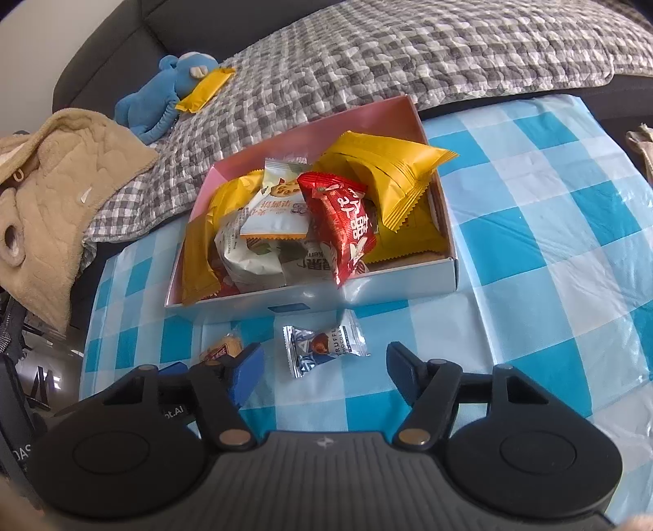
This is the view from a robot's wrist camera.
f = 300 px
Identify whichever of the surface at (358, 57) and the tablecloth at (550, 244) lies farther from the camera.
1: the surface at (358, 57)
2: the tablecloth at (550, 244)
1
Quick one: depth of the small silver truffle chocolate packet at (322, 349)?
1: 1.816 meters
2: 0.420 meters
3: 0.873 meters
4: 0.202 meters
4
whether the surface at (424, 54) is farther from the viewer than the surface at (249, 167)
1: Yes
2: No
2
How far from the camera would you say the surface at (274, 118) is?
1: 0.334 meters
2: 0.155 meters
1
i need the depth for the surface at (214, 103)
1: 0.120 meters
2: 0.433 meters
3: 0.282 meters
4: 0.184 meters
2
How far away from the viewer does the surface at (124, 235) sit?
1: 0.704 meters
2: 0.443 meters
3: 0.279 meters
2
how far the tablecloth at (550, 244) from the surface at (124, 235)
1: 0.160 meters
2: 0.305 meters
3: 0.582 meters
3
depth of the surface at (210, 478)
1: 0.043 meters
2: 0.066 meters
1
